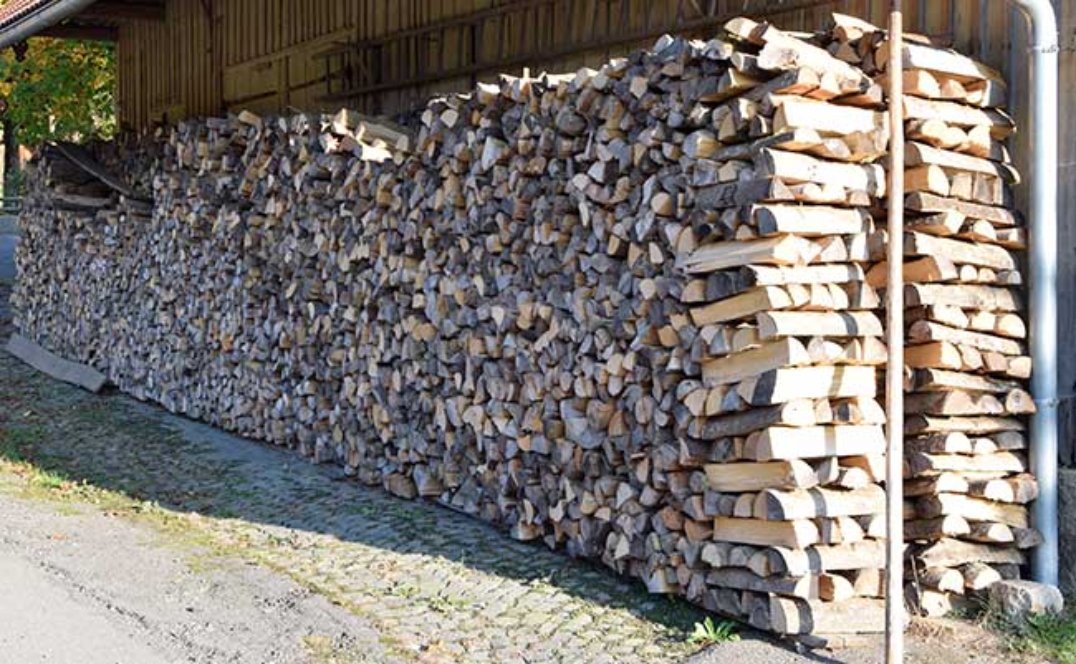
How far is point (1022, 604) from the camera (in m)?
5.672
